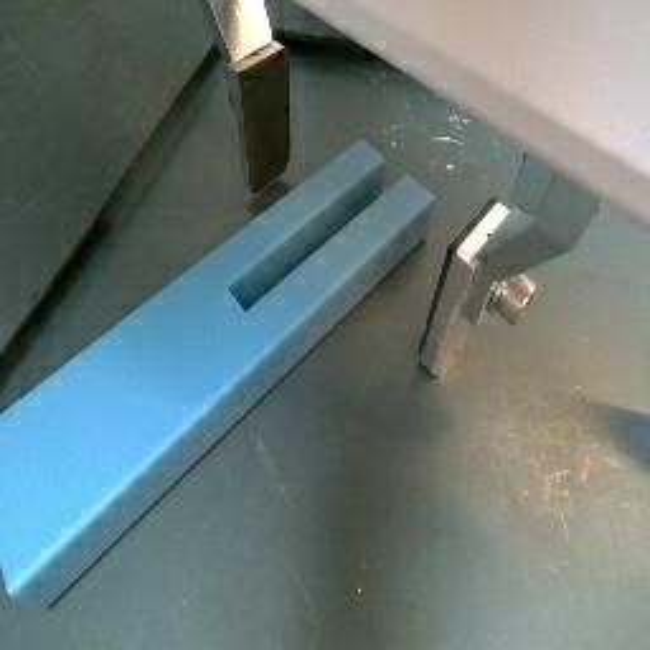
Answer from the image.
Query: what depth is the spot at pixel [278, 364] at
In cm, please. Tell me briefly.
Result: The spot at pixel [278, 364] sits 12.2 cm from the camera.
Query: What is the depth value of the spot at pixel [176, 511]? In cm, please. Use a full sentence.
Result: The spot at pixel [176, 511] lies at roughly 11.0 cm from the camera.
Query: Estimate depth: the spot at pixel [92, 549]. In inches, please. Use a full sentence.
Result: From where the picture was taken, the spot at pixel [92, 549] is about 4.0 in away.
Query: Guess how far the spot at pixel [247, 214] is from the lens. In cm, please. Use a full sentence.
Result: In this image, the depth of the spot at pixel [247, 214] is roughly 16.6 cm.
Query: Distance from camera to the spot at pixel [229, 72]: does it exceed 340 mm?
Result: no
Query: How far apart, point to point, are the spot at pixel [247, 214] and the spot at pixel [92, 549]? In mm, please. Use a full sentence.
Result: Measured in 3D, the distance from the spot at pixel [247, 214] to the spot at pixel [92, 549] is 106 mm.
